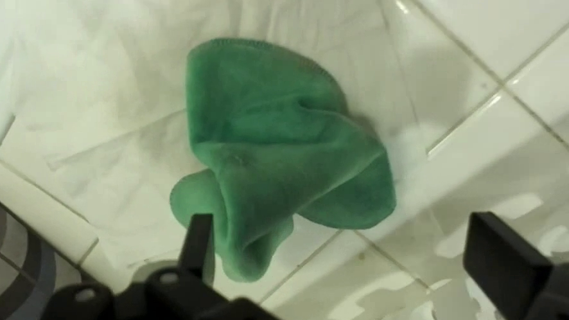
distance the white sheet at (123,66) and the green cloth at (284,149)
In cm, please.
10.6

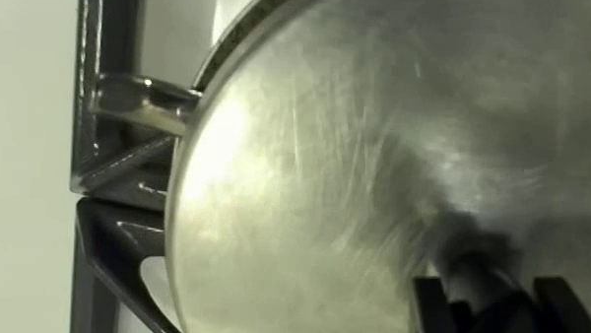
distance the lid at (462,144) and the spot at pixel (320,231)
In cm, please.
4.0

